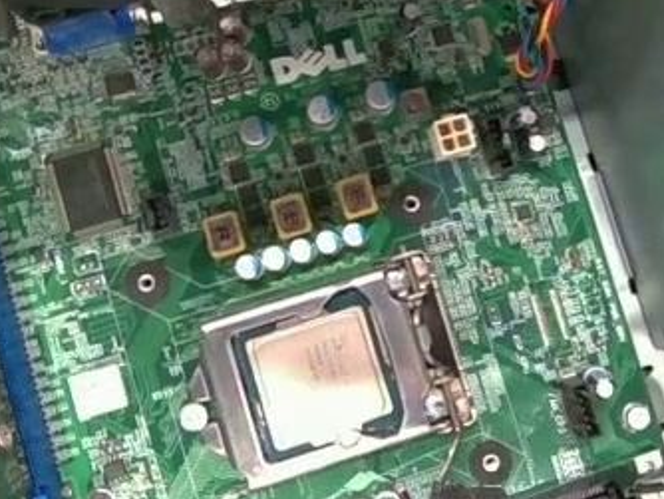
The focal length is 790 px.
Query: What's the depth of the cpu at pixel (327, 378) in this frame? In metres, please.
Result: about 0.214 metres
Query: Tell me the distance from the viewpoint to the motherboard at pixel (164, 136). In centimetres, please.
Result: about 22.3 centimetres
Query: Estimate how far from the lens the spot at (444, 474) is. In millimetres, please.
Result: about 219 millimetres
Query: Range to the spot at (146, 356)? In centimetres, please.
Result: about 22.1 centimetres
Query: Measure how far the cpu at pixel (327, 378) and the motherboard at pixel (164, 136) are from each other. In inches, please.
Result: about 3.2 inches
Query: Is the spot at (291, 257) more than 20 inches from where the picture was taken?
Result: no
